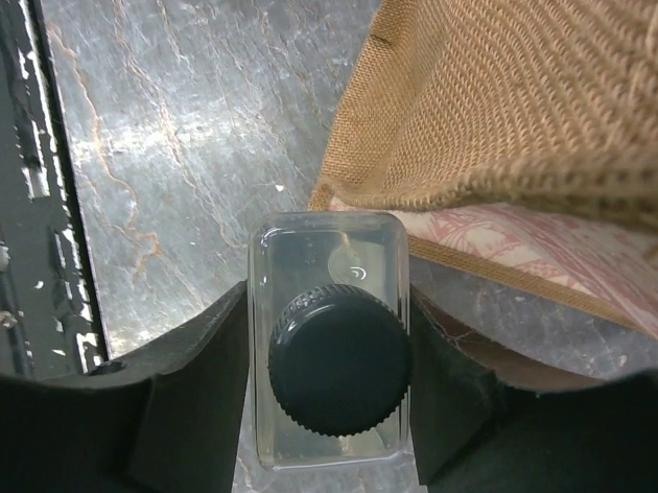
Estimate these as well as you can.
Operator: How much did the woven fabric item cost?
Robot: The photo can't show its price, so I can't tell.
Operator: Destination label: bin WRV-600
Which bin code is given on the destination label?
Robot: Bin WRV-600
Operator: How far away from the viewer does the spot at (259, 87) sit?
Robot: I'd estimate 266 millimeters.
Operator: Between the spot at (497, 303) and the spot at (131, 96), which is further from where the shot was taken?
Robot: Probably the spot at (497, 303).
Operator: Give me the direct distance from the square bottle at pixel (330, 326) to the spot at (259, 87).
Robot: The distance is about 209 millimeters.
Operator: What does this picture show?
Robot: A gripper with dark jaws holds a clear container with a dark round cap above a grey, veined surface, next to a coarse tan woven fabric item.
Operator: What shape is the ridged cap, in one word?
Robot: Round
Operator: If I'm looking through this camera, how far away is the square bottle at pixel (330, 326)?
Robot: Roughly 105 millimeters.
